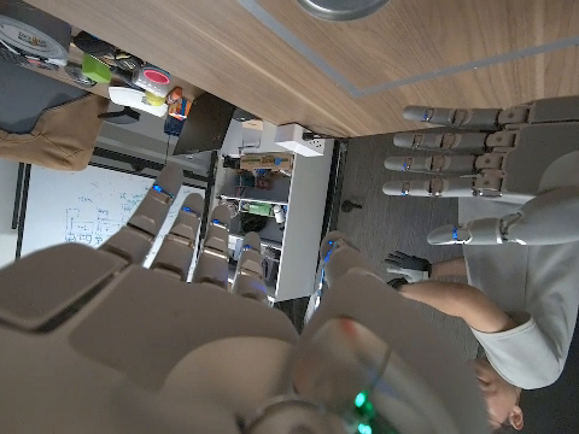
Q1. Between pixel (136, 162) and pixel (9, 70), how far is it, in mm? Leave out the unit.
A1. 818

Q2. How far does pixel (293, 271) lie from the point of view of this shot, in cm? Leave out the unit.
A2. 191.7

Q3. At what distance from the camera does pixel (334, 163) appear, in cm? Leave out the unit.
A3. 213.1

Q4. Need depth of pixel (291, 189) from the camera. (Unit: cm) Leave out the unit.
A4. 181.8

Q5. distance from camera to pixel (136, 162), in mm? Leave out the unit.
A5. 1785

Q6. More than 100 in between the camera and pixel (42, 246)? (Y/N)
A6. N.

